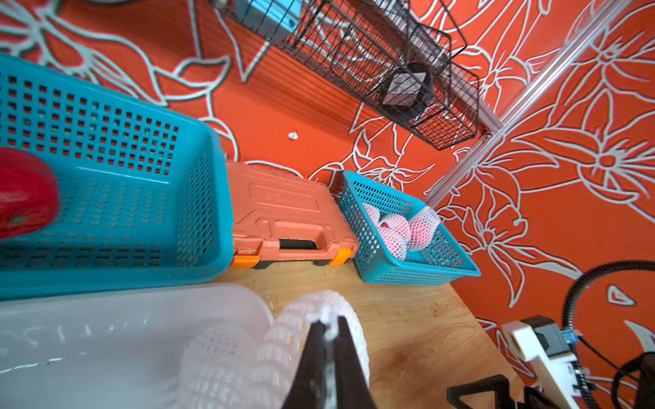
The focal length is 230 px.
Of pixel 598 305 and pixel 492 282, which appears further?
pixel 492 282

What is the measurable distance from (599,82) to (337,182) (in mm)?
683

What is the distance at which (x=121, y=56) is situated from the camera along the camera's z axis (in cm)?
28.4

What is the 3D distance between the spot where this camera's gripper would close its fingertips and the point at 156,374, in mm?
220

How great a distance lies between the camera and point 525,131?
0.660 metres

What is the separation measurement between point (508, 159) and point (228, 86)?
0.760 m

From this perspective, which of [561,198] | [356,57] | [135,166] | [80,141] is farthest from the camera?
[561,198]

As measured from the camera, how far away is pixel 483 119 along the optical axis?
62.4 centimetres

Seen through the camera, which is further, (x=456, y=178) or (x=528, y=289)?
(x=456, y=178)

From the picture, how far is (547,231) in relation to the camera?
1.947 ft

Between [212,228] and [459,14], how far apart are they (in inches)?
21.04

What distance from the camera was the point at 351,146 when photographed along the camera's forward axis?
0.531 meters

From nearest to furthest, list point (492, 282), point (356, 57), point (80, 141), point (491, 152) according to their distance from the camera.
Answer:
point (80, 141) → point (356, 57) → point (492, 282) → point (491, 152)

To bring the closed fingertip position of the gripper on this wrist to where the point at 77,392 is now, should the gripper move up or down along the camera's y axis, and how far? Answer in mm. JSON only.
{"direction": "down", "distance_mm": 93}

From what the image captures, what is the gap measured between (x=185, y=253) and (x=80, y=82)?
0.732 feet

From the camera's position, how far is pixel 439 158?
708 millimetres

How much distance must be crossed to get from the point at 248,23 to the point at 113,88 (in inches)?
9.34

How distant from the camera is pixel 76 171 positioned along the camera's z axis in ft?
0.975

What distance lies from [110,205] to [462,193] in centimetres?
85.9

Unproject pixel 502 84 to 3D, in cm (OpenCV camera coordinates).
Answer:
(44.7, -27.8, 59.9)

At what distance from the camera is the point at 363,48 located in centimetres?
39.5

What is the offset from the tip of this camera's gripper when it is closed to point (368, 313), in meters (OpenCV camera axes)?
(0.067, 0.144, 0.317)

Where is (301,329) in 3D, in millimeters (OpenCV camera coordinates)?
(-13, 52, 98)

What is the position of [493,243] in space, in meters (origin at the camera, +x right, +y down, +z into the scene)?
(0.479, 0.126, 0.679)

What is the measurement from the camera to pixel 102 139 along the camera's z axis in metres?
0.303

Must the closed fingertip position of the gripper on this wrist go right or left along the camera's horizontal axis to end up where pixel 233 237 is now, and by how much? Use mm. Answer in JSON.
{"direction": "left", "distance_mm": 126}

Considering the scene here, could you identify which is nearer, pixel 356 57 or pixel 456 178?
pixel 356 57
